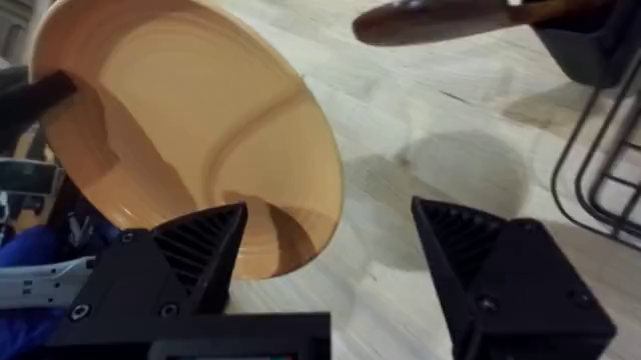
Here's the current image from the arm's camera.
Range to point (338,53) (cm)? Number only.
Answer:
48.3
I'm trying to figure out if point (361,179) or point (145,54) is closer to the camera. Which?
Answer:
point (145,54)
What's the straight distance from point (361,179) over to point (379,222) (cm)? Number only.
Answer:
5.6
Could you estimate how far point (379,222) is from the camera (cm)? Number only.
Answer:
41.2
From this vantage point, how far off is point (185,194) (cm)? Number only.
Answer:
24.4
Distance of point (475,200) from camera < 74 cm? Yes or no?
Answer:
Yes
